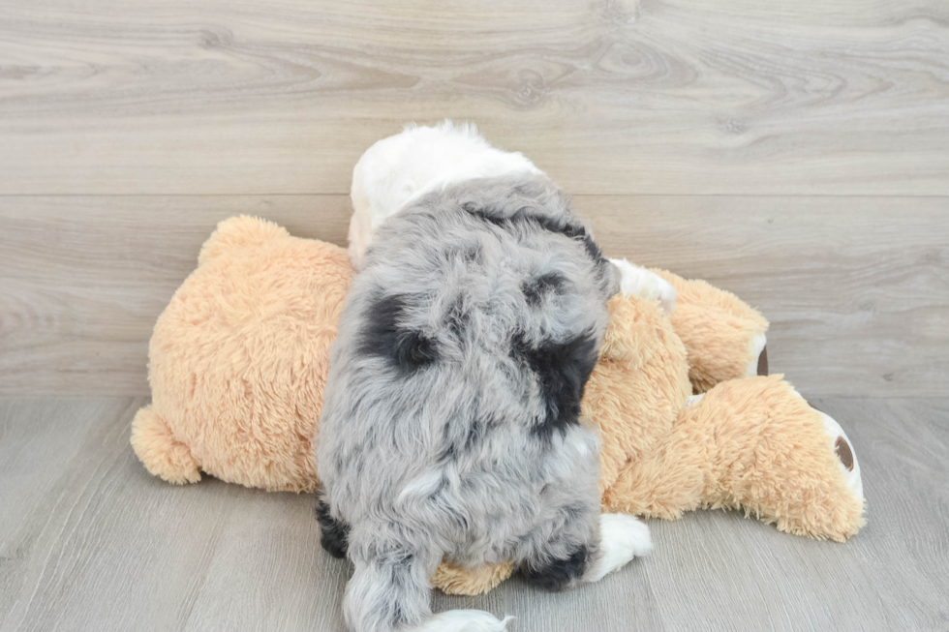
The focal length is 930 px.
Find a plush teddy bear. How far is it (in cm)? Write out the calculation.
Position in the image: (631, 397)
Edge pixels: (149, 350), (852, 449)
Span in the image = √((852 - 149)² + (449 - 350)²) = 710 px
Physical span ≈ 52.0 cm
Distance = focal length × physical span / span in the image = 930 × 52.0 / 710 = 68.1 cm
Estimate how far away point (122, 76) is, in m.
0.745
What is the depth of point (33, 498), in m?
0.708
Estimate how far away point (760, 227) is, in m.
0.794
